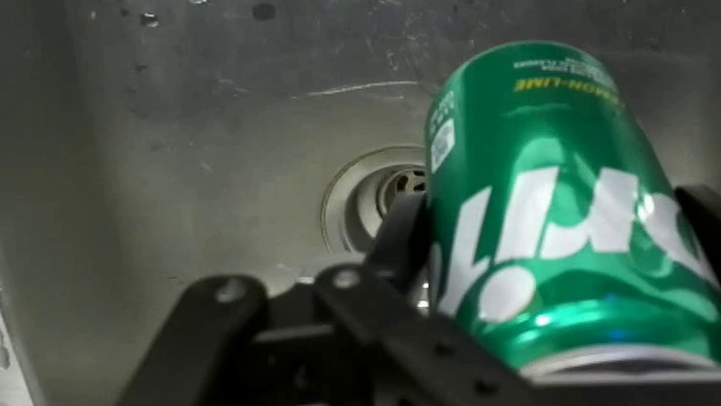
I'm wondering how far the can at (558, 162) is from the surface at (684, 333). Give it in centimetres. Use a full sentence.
Going straight from the surface at (684, 333) to the can at (558, 162) covers 4.1 cm.
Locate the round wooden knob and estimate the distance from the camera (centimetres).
There isn't a round wooden knob in this view.
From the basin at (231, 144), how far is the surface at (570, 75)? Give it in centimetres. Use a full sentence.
As the crow flies, the basin at (231, 144) to the surface at (570, 75) is 29.8 cm.
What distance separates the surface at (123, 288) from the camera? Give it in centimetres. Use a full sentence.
From where the picture was taken, the surface at (123, 288) is about 45.8 cm away.
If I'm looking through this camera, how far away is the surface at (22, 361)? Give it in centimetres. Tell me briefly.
The depth at the surface at (22, 361) is 36.9 cm.
